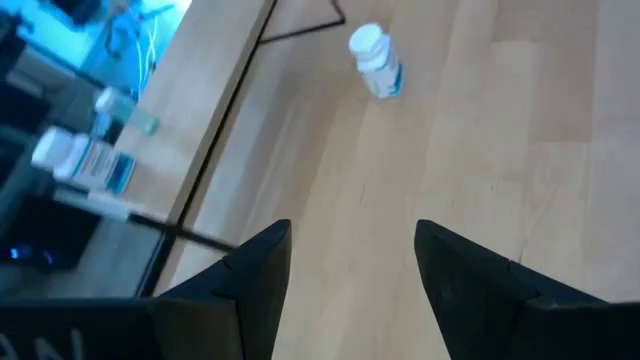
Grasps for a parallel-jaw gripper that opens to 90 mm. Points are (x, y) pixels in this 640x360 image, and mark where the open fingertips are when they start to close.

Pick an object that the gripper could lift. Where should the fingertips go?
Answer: [[352, 63], [399, 52]]

